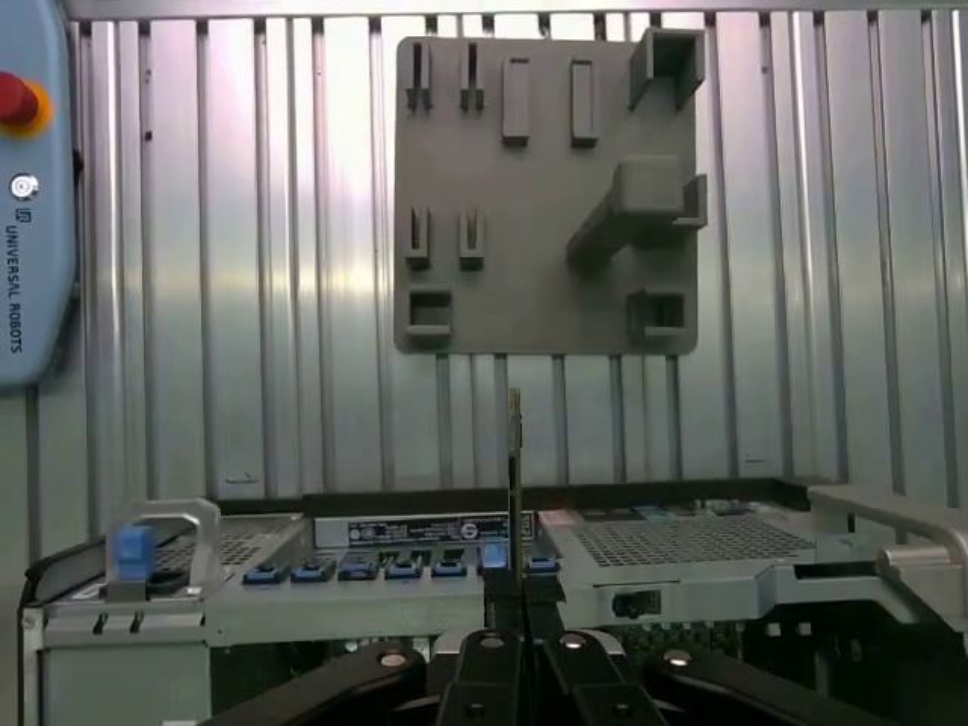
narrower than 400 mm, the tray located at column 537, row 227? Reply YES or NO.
YES
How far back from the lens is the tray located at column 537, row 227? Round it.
about 41 cm
